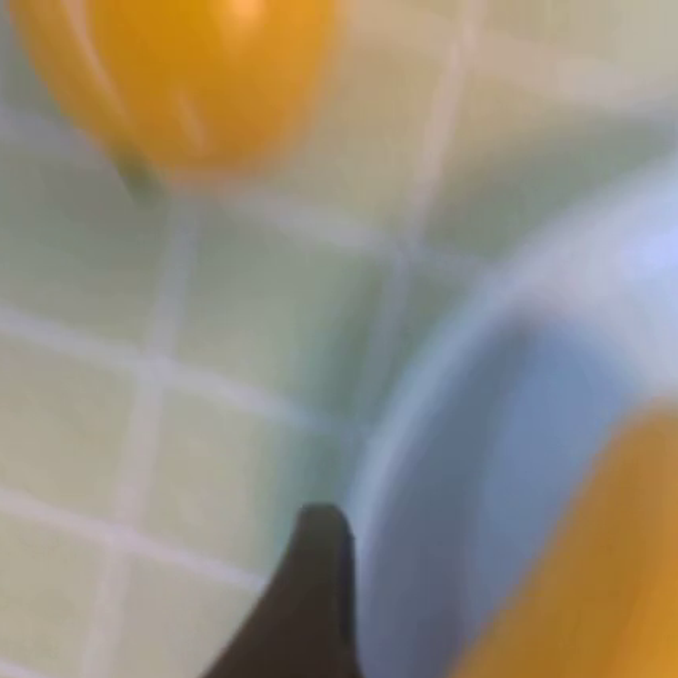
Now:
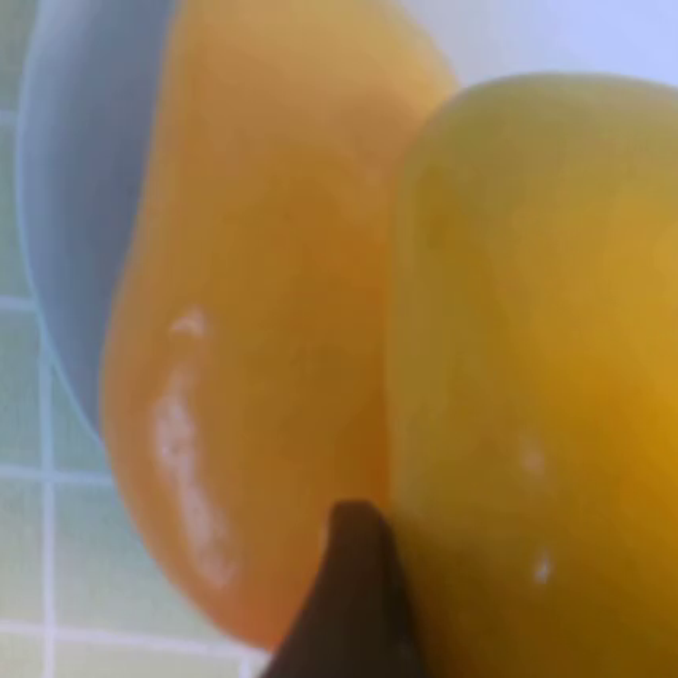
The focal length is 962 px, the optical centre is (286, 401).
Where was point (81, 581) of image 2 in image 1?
out of view
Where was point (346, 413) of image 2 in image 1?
out of view
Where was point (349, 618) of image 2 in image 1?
on the gripper
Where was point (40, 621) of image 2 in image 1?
out of view
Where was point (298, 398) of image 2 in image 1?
out of view
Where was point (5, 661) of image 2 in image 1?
out of view
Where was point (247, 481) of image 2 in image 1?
out of view
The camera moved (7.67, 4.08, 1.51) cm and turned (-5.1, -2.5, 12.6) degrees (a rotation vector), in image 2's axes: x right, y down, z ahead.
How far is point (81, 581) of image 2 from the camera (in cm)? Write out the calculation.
Same point in image 1: out of view, so can't triangulate
Estimated depth ≈ 23.7 cm
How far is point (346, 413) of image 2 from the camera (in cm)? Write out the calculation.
Same point in image 1: out of view, so can't triangulate
Estimated depth ≈ 14.2 cm
